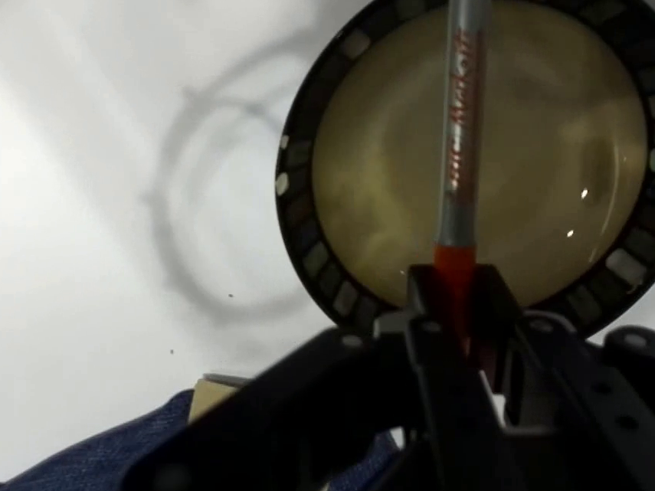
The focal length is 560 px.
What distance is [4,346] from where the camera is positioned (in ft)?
1.211

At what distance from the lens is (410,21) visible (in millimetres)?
251

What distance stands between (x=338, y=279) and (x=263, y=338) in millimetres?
101

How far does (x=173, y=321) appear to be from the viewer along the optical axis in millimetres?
362

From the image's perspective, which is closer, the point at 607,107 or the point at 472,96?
the point at 472,96

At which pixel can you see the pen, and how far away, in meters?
(463,116), 0.154 meters

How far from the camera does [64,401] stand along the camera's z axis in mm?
389

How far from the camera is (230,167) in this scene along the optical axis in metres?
0.316

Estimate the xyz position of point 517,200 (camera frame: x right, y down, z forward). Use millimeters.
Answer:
(109, -26, 319)

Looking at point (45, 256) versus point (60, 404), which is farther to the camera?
point (60, 404)

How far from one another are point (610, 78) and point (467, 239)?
6.79 inches

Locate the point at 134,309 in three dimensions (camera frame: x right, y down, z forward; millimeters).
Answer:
(-121, 40, 358)

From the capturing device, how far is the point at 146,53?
28.9 cm

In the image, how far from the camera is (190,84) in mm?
296

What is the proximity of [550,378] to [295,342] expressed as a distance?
278 millimetres

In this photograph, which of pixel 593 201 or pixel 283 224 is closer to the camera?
pixel 283 224

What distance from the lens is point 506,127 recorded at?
11.98 inches
